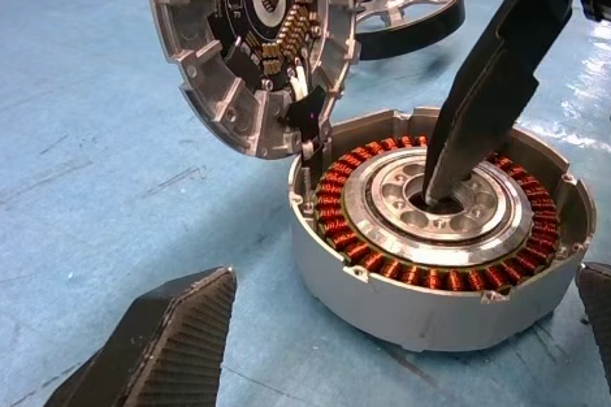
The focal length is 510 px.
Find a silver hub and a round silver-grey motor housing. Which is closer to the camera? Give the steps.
Silver hub: at (482, 224), depth ≈ 15.3 cm
Round silver-grey motor housing: at (412, 316), depth ≈ 13.2 cm
Compare the depths: 13.2 < 15.3
Closer to the camera: round silver-grey motor housing
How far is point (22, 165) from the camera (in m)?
0.204
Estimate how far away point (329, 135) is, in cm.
17.6
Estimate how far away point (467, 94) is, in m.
0.146
